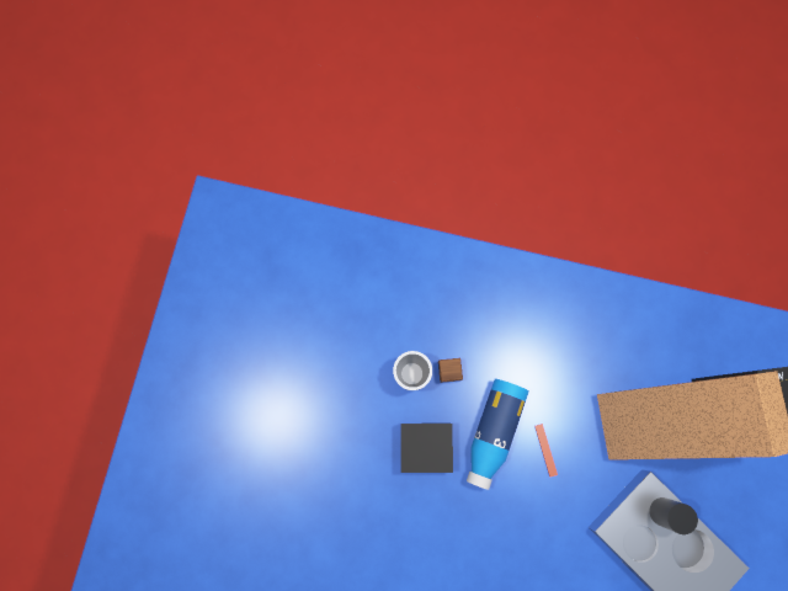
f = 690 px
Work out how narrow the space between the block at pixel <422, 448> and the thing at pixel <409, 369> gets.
4.1 cm

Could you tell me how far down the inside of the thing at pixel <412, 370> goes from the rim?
6.5 cm

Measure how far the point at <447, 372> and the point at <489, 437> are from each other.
9.7 cm

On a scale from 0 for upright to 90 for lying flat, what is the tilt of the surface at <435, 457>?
90 degrees

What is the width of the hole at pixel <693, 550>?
5.1 cm

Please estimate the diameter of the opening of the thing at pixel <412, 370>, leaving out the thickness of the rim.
4.1 cm

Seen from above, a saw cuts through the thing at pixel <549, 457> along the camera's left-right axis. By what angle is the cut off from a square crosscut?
11 degrees

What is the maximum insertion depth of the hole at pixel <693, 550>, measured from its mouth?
2.8 cm

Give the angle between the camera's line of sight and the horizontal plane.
80 degrees

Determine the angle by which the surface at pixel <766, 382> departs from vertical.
60 degrees

